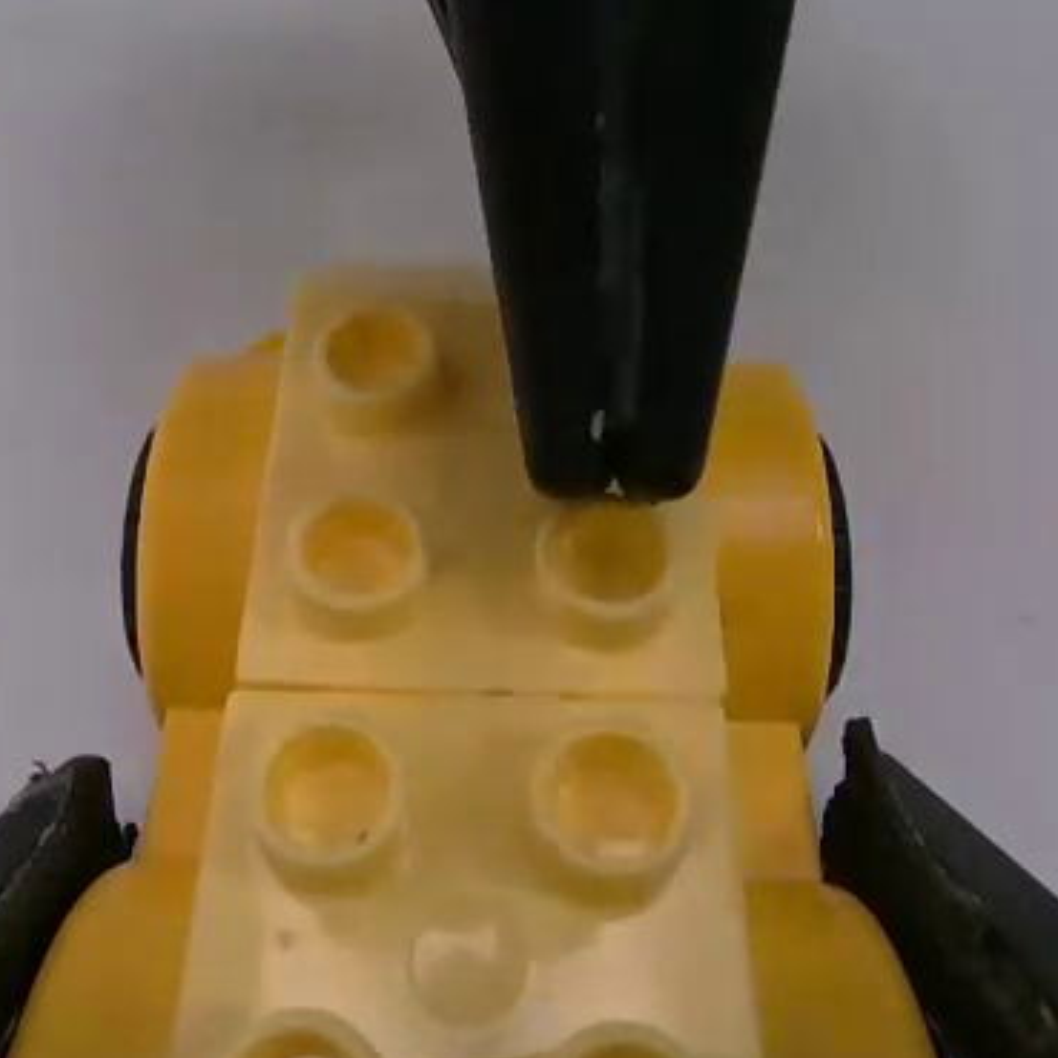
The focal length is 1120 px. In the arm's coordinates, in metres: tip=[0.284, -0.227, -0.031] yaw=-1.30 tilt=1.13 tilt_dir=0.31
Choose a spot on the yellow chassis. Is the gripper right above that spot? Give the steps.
Yellow chassis: at (480, 735)
Where the gripper would land: (451, 827)
Gap right in the image ≈ 0.005 m
Gap up in the image ≈ -0.005 m, after correcting for the viewing angle (in raw pixels, the point is above the landing spot)
Image right, in the arm's axes = (cos(yaw), sin(yaw)) = (cos(-1.30), sin(-1.30)) = (0.267, -0.964)
Image up, in the arm's axes = (-sin(yaw), cos(yaw)) = (0.964, 0.267)
Move = gap right * image right + gap up * image up = 0.005 * (0.267, -0.964) + (-0.005) * (0.964, 0.267) = (-0.003, -0.006) m
Target = tip + move = (0.284, -0.227) + (-0.003, -0.006) = (0.281, -0.233) m
Distance to move = sqrt((-0.003)^2 + (-0.006)^2) = 0.007 m
Lined up (within 0.02 m)? 0.007 < 0.02, so yes
